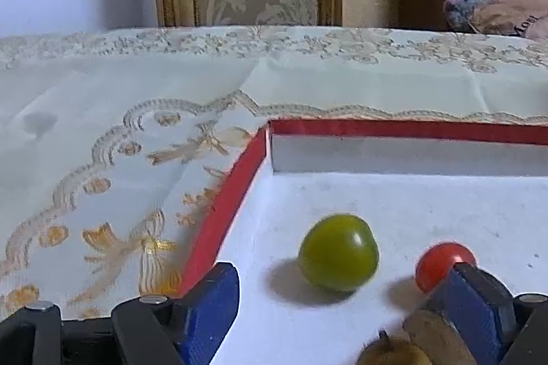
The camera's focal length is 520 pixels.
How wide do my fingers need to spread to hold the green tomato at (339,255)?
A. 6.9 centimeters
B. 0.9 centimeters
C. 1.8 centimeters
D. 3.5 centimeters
D

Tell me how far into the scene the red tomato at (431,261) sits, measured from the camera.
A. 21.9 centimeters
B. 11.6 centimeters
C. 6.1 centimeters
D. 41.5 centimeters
A

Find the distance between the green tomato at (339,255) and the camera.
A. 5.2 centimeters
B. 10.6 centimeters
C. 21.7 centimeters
C

